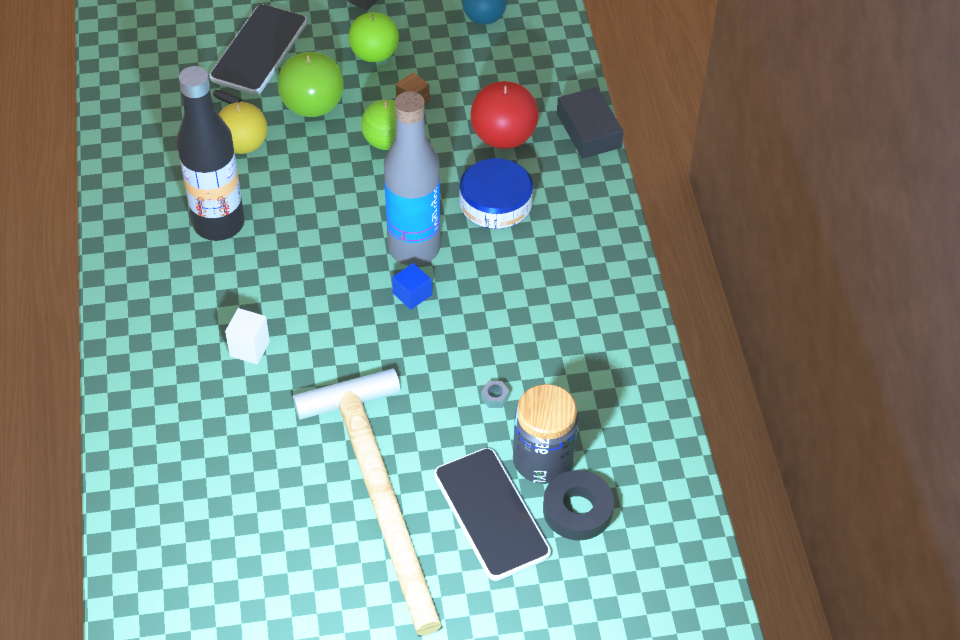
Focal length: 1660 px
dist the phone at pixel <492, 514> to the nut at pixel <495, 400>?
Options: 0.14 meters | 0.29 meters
0.14 meters
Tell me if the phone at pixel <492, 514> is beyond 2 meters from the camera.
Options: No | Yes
No
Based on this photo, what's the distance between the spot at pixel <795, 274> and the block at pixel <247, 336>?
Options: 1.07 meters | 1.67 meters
1.07 meters
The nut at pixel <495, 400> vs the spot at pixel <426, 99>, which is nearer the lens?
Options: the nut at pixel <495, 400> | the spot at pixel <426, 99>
the nut at pixel <495, 400>
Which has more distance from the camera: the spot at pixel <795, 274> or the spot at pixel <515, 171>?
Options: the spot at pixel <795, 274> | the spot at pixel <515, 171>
the spot at pixel <795, 274>
